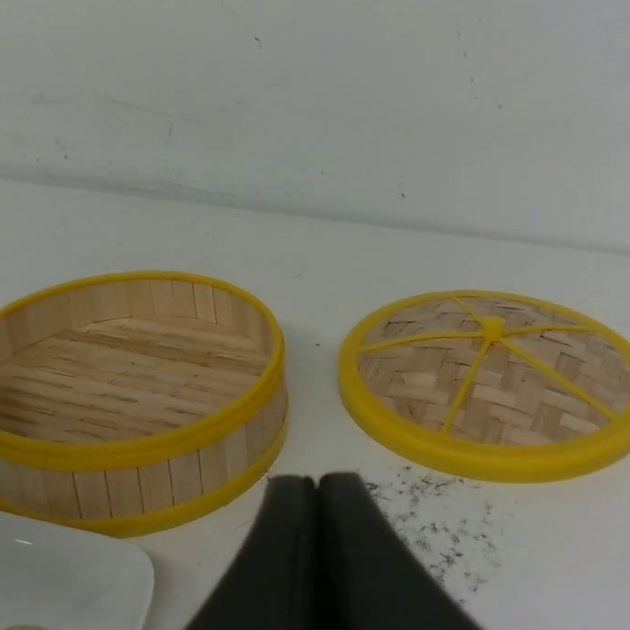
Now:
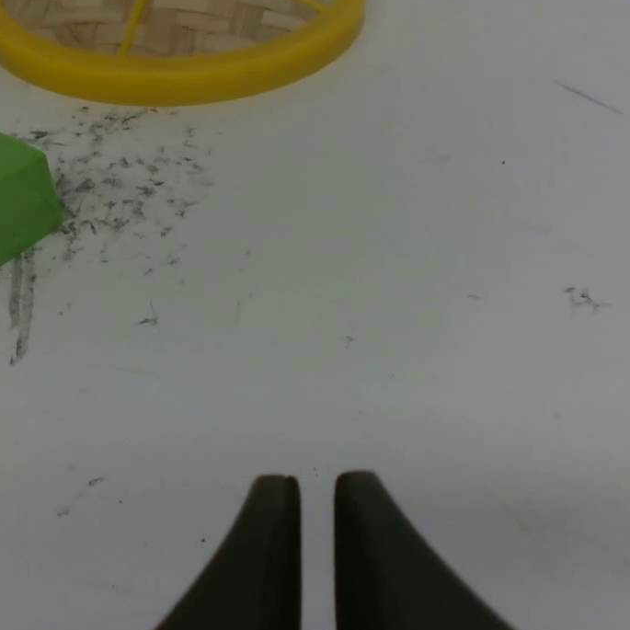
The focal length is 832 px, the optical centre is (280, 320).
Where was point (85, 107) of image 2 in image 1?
[408, 467]
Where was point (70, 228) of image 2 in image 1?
hidden
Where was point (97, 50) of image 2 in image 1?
[425, 424]
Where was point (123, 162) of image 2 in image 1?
[433, 527]
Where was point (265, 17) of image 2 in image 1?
[563, 418]
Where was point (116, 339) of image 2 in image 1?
out of view
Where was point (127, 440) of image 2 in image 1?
out of view
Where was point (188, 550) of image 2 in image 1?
out of view
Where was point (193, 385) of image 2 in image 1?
out of view
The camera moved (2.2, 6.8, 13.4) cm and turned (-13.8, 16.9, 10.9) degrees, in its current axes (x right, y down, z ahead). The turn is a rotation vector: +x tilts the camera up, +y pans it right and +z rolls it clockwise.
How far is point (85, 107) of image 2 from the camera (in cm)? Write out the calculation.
In image 1: (408, 467)
Lens distortion: small
Without the rotation = (408, 467) rotated by (13.8, -16.9, -10.9) degrees = (167, 262)
Shift in y = 262 - 107 = 155 px
Pixels from centre = 262 - 320 = -58 px
Depth = (focal length * move down - pixels from centre * move ahead) / shift = (832 * 6.8 - (-58) * 13.4) / 155 = (5657.6 - (-777.2)) / 155 = 6434.8 / 155 = 41.5 cm
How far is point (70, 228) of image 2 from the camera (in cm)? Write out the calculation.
In image 1: hidden, so can't triangulate
Depth by eye ~ 35.2 cm
